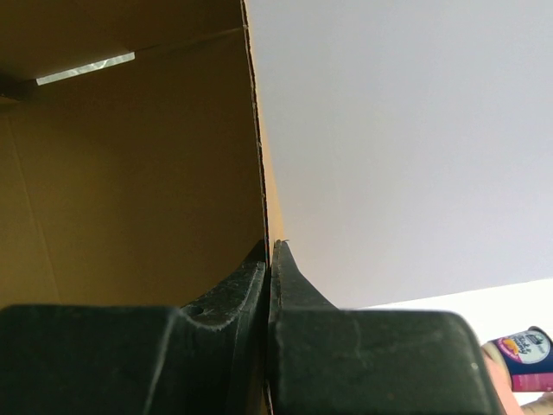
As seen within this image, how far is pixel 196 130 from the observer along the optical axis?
17.7 centimetres

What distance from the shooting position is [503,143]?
56.6cm

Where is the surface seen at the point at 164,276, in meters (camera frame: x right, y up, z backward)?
(-0.069, -0.041, -0.197)

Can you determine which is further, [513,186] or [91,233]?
[513,186]

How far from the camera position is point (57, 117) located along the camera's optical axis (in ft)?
0.611

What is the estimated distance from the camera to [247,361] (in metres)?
0.069

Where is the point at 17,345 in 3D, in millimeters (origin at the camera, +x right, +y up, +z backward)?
(-25, -13, -32)

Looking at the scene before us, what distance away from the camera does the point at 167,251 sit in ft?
0.635

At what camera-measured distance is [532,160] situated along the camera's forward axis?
57.8 centimetres

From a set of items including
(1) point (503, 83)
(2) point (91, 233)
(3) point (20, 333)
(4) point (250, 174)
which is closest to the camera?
(3) point (20, 333)

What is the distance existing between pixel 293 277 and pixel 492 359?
41.9 cm

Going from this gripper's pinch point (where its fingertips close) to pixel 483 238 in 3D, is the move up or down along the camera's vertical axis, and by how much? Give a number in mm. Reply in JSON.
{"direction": "down", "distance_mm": 46}

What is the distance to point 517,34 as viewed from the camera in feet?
1.579

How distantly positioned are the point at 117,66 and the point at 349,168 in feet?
1.574

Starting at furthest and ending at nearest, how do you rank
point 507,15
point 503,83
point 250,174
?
1. point 503,83
2. point 507,15
3. point 250,174

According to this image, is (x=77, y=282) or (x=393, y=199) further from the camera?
(x=393, y=199)

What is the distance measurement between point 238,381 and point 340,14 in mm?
522

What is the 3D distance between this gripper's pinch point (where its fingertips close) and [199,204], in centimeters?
5.7

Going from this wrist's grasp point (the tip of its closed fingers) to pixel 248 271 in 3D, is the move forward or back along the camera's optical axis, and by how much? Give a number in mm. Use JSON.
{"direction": "back", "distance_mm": 47}

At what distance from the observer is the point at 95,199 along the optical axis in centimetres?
19.7

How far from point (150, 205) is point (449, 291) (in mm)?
731

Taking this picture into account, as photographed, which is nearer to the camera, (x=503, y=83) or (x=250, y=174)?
(x=250, y=174)

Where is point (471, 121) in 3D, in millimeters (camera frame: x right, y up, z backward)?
(308, 138, -551)

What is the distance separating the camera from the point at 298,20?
1.590ft

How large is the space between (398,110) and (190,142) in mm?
454

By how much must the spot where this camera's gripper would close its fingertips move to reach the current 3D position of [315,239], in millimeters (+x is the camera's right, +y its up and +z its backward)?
(72, -50, -539)

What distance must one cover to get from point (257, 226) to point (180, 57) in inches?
3.61
